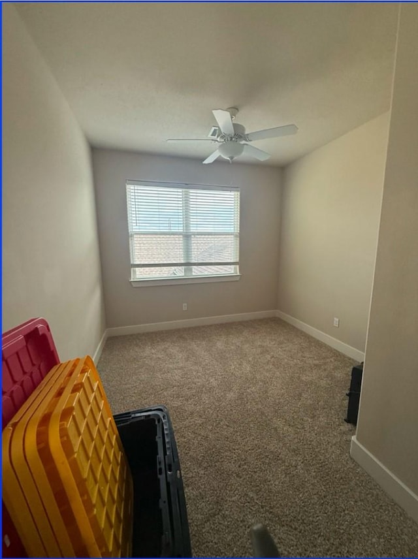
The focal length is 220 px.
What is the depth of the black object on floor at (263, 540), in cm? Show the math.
Edges: (261, 524), (261, 557)
Real size ≈ 8.7 cm
Size in the image = 557 - 524 = 33 px
Depth = focal length × real size / size in the image = 220 × 8.7 / 33 = 58.0 cm
